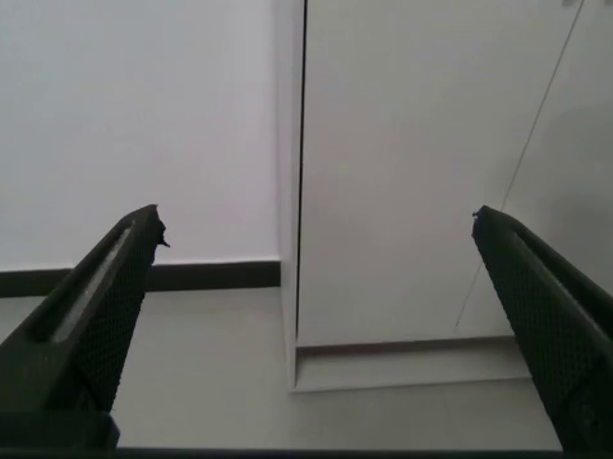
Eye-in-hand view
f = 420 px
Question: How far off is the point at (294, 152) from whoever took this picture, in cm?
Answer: Maybe 31 centimetres.

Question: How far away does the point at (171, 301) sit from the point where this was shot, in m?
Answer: It's roughly 0.60 metres from the lens.

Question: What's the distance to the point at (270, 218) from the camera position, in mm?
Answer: The point at (270, 218) sits about 577 millimetres away.

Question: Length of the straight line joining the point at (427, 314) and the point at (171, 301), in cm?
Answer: roughly 36 centimetres

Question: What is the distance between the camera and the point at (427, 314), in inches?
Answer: 18 inches.

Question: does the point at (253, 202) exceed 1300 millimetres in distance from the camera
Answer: no

